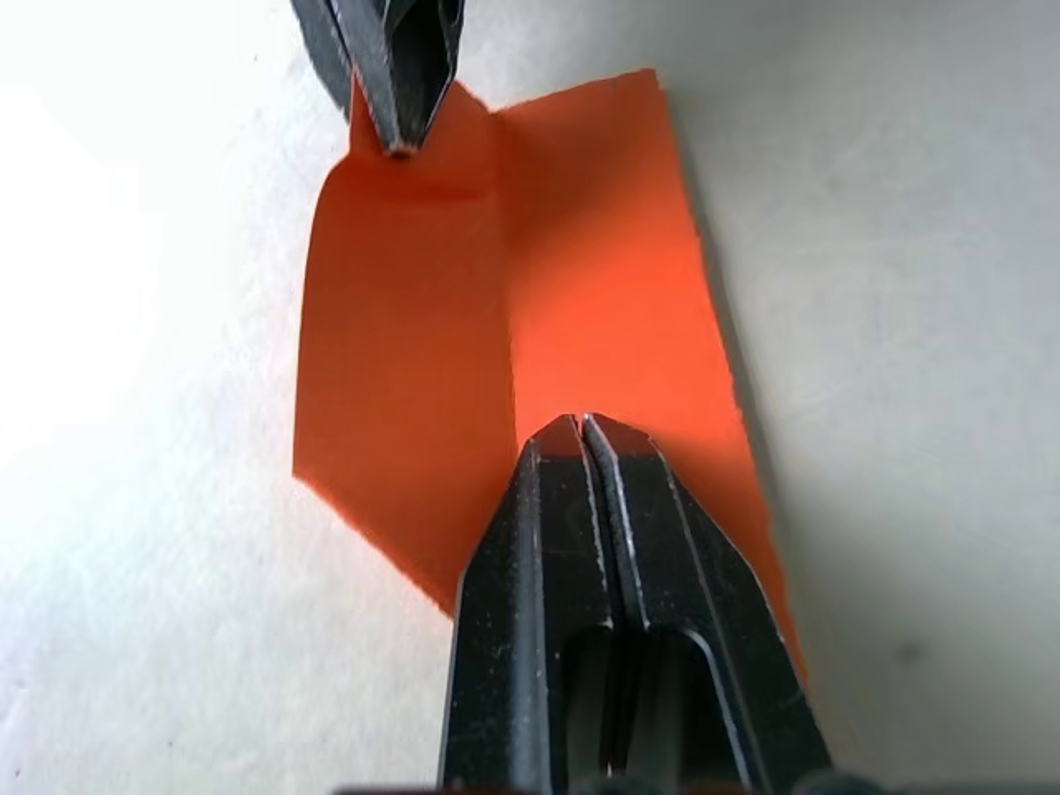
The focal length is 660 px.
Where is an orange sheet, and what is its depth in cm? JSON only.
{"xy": [505, 280], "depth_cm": 12.0}
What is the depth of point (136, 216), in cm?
17.1
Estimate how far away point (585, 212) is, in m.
0.123
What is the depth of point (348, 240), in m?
0.106
